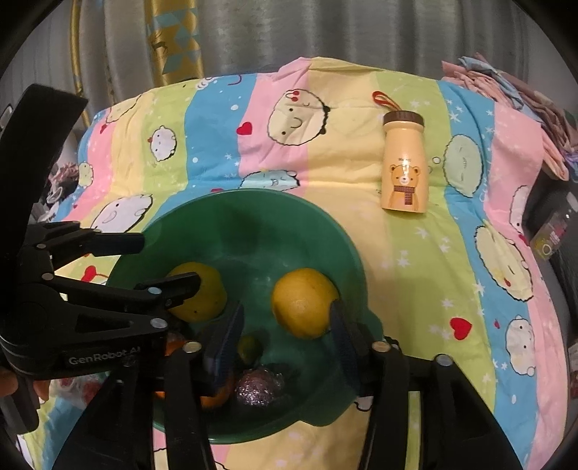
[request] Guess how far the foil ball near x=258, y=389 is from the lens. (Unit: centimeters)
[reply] 13.1 centimeters
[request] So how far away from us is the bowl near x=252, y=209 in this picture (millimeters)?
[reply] 211 millimeters
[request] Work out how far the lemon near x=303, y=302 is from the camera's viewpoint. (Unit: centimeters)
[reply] 15.8 centimeters
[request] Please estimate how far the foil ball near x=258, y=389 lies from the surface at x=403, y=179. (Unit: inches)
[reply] 10.7 inches
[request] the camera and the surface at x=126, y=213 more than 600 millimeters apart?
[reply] No
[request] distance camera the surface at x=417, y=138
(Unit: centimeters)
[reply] 23.4 centimeters
